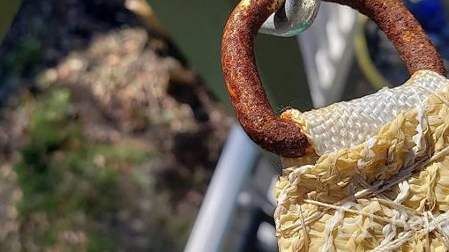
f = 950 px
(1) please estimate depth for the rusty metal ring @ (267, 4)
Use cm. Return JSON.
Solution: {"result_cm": 17.9}
